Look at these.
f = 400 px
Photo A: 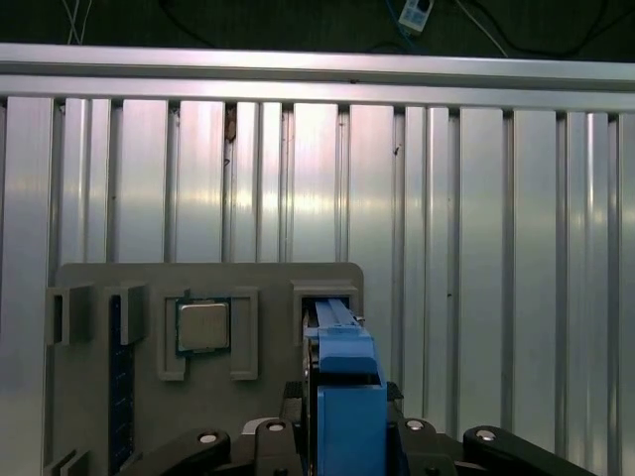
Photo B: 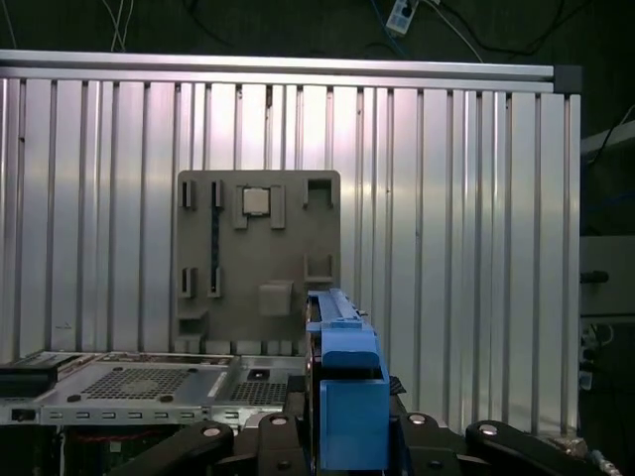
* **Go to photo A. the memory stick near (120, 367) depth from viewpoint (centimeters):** 25
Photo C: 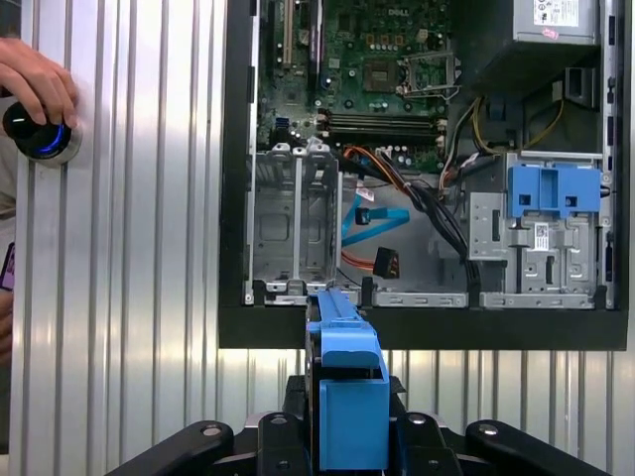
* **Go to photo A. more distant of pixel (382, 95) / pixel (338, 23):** pixel (338, 23)
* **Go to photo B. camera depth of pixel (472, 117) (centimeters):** 52
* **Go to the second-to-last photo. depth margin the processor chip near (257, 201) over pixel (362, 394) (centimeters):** 38
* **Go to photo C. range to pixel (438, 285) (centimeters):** 51
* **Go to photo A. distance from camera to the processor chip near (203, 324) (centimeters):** 26
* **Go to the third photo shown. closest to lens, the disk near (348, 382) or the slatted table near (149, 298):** disk
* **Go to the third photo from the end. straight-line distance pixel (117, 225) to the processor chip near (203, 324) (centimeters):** 10
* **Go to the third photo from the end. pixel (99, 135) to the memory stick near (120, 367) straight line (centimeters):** 16
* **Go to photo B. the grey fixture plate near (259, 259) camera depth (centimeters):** 50
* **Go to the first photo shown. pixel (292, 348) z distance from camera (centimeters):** 27
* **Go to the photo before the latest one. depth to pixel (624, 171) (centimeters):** 137
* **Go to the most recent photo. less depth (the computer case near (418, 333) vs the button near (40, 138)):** computer case
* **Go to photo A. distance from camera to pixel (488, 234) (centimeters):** 28
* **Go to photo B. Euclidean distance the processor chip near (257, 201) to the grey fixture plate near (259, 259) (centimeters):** 7
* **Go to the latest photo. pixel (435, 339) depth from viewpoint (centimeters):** 34
